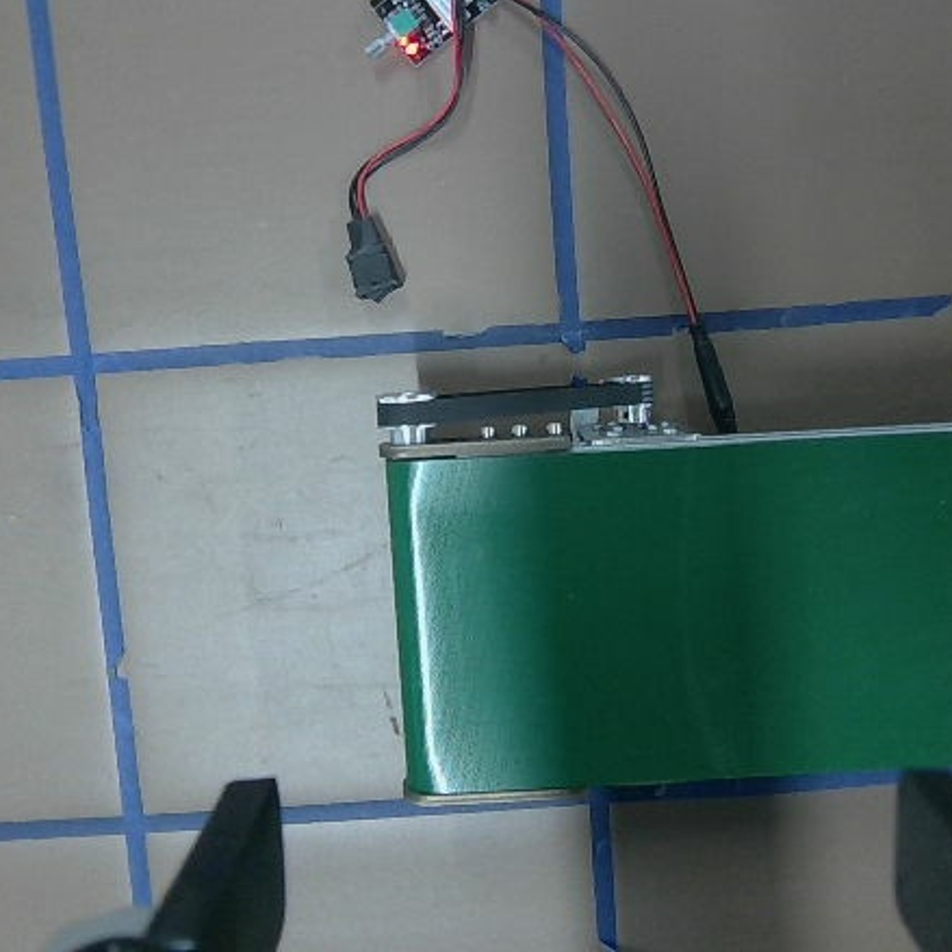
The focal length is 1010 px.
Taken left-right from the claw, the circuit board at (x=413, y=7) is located 5.6 cm to the left.
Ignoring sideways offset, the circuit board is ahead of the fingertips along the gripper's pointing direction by 33.3 cm.
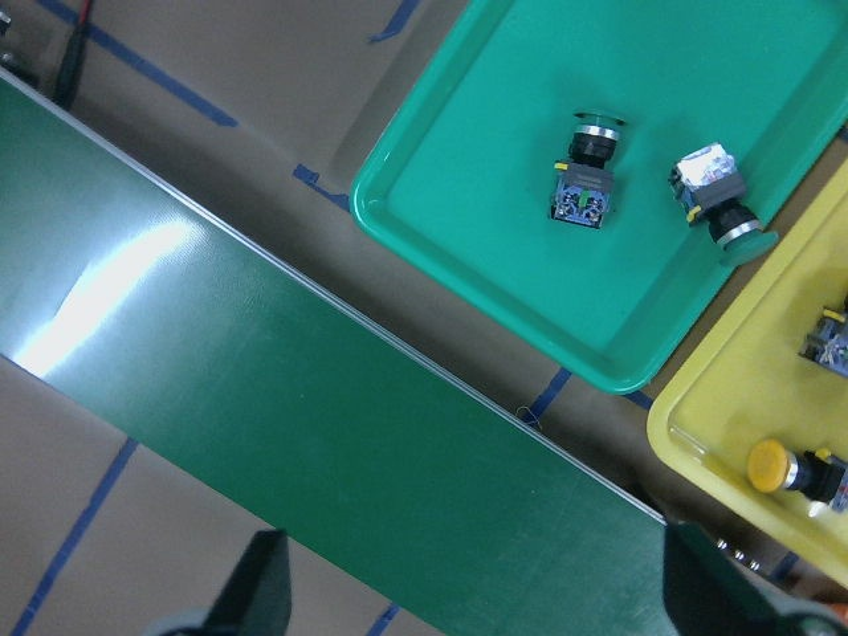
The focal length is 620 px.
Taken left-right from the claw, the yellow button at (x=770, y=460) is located 23.8 cm to the right.
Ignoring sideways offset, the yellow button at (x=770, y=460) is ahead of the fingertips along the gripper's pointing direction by 28.3 cm.
